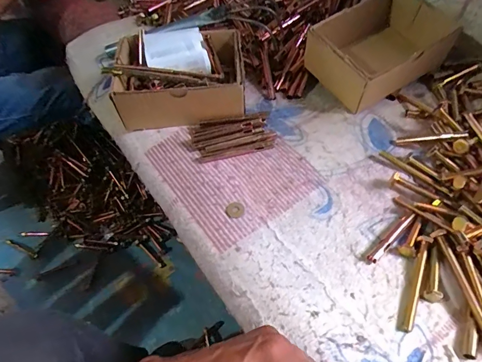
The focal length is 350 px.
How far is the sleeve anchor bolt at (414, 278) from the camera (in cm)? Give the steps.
Edges: (425, 238), (404, 332)
Physical size ~ 10.0 cm
Apparent size = sqrt((425 - 404)**2 + (332 - 238)**2) = 96 px
Distance = focal length * physical size / apparent size = 350 * 10.0 / 96 = 36.5 cm
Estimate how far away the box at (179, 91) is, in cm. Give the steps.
Edges: (111, 80), (244, 79)
Physical size ~ 20.0 cm
Apparent size = sqrt((244 - 111)**2 + (80 - 79)**2) = 133 px
Distance = focal length * physical size / apparent size = 350 * 20.0 / 133 = 52.6 cm
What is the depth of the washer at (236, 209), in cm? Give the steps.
Edges: (225, 210), (245, 210)
Physical size ~ 2.5 cm
Apparent size = 245 - 225 = 20 px
Distance = focal length * physical size / apparent size = 350 * 2.5 / 20 = 43.8 cm
